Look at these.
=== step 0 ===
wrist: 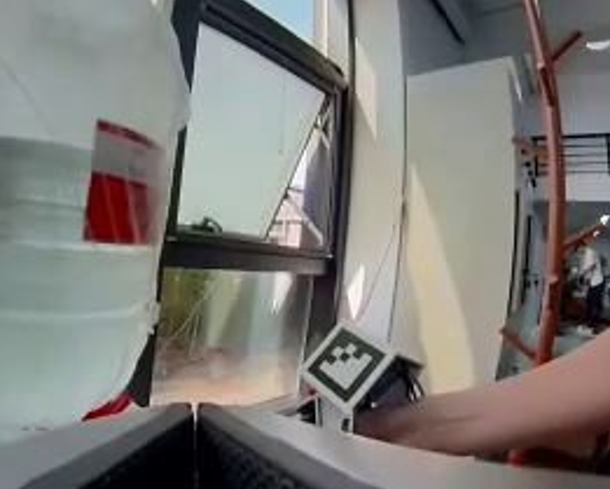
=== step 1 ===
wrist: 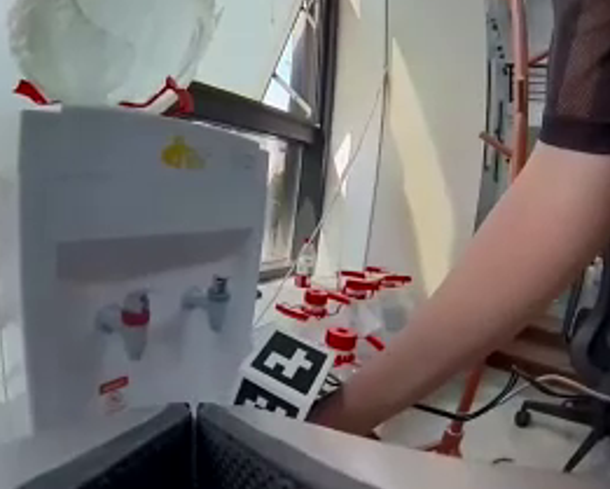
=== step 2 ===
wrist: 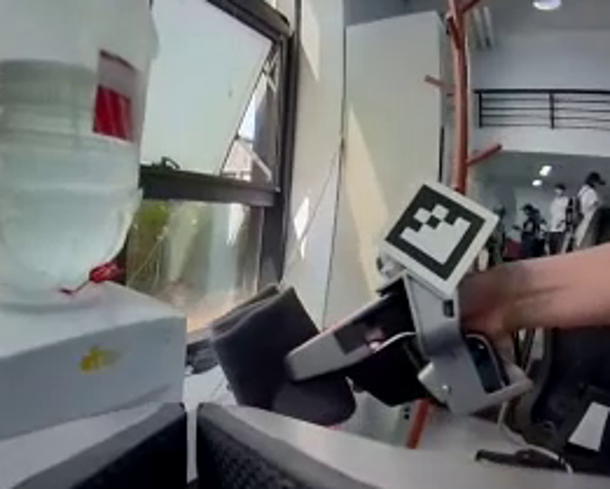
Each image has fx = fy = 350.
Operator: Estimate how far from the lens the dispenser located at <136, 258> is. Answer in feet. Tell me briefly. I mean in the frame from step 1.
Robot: 0.9 ft from the camera.
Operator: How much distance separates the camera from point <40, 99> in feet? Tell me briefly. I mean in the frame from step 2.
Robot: Point <40, 99> sits about 0.9 ft away.
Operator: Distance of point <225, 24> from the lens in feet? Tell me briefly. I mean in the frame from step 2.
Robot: Approximately 4.4 ft.
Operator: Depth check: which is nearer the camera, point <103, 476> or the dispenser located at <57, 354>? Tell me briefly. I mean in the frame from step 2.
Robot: Point <103, 476> is nearer.
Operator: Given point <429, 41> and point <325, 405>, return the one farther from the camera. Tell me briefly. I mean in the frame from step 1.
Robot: That's point <429, 41>.
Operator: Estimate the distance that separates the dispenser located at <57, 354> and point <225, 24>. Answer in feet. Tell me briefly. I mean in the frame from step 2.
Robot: The distance is about 4.8 ft.
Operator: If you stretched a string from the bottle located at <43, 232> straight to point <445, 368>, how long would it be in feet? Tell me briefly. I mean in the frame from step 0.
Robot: roughly 4.7 ft
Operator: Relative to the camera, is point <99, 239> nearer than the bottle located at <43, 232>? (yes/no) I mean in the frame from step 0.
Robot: No
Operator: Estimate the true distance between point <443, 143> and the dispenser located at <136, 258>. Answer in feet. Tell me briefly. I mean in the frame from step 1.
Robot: They're about 4.7 ft apart.
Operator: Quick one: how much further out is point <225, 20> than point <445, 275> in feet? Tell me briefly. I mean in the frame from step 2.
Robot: My estimate is 3.5 ft.
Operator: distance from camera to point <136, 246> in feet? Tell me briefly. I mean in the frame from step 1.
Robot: Looks like 0.9 ft.
